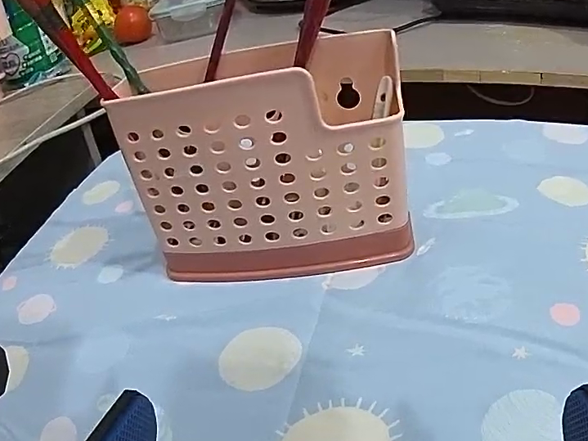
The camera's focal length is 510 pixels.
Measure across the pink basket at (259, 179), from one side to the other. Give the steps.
Actual span: about 16.0 cm
Edge pixels: (246, 49), (282, 277)
Apparent span = sqrt((282 - 246)^2 + (277 - 49)^2) = 231 px
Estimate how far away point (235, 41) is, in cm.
71.9
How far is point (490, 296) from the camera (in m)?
0.316
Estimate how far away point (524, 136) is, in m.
0.474
